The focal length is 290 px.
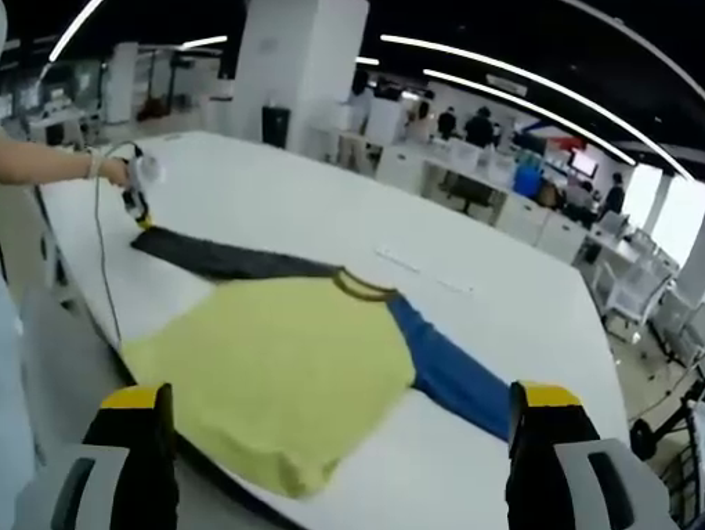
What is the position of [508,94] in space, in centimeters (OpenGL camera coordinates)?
(344.0, 366.4, -494.1)

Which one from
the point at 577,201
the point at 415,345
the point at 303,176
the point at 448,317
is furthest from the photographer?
the point at 577,201

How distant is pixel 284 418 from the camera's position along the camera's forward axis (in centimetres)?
30.9

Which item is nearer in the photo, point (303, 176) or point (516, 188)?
point (303, 176)

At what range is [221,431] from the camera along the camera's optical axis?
0.889ft

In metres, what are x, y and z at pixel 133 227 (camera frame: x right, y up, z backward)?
(-0.534, 0.089, -0.566)

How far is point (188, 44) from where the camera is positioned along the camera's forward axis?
4280 mm

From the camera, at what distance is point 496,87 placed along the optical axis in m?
4.95

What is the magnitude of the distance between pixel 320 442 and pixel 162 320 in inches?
11.70

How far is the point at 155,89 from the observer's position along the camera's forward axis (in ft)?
14.27

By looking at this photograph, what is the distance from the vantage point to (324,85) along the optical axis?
2769 mm

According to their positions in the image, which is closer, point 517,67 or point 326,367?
point 326,367

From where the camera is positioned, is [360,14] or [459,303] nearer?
[459,303]

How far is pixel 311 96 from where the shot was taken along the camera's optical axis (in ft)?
8.85

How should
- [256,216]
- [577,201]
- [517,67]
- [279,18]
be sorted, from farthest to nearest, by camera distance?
1. [517,67]
2. [279,18]
3. [577,201]
4. [256,216]

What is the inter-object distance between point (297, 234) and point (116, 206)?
1.814ft

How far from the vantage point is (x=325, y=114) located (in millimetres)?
2763

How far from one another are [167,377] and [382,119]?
2.61 m

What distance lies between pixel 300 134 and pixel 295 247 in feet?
8.50

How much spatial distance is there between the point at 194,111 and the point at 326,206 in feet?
20.28

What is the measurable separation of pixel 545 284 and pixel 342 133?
2.35m

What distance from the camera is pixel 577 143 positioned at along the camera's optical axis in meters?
4.54

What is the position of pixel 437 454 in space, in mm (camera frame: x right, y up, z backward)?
(110, -240, -305)
